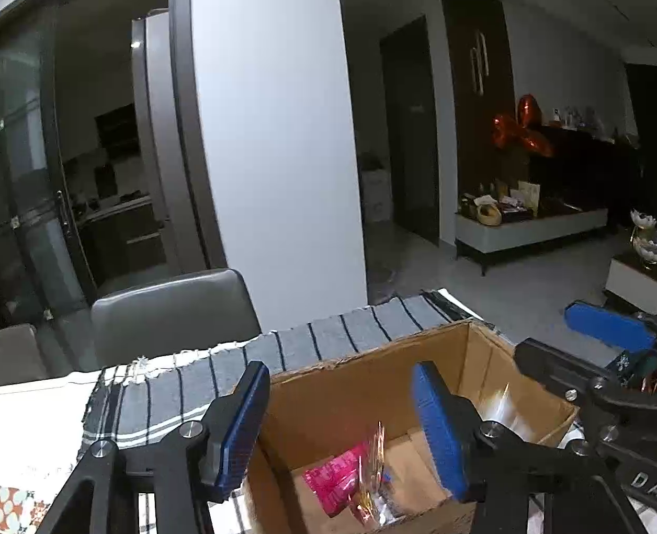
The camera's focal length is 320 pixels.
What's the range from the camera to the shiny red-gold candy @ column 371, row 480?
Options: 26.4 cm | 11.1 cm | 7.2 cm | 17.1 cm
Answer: 26.4 cm
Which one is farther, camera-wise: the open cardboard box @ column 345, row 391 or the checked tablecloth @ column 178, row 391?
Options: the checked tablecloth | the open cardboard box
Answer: the checked tablecloth
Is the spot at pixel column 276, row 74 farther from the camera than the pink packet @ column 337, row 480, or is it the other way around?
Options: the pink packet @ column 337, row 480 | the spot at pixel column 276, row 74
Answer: the spot at pixel column 276, row 74
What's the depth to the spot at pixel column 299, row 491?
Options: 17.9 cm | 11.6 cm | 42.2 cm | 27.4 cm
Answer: 27.4 cm
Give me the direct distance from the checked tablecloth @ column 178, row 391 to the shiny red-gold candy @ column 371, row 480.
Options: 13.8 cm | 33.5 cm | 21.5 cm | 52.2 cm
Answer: 33.5 cm
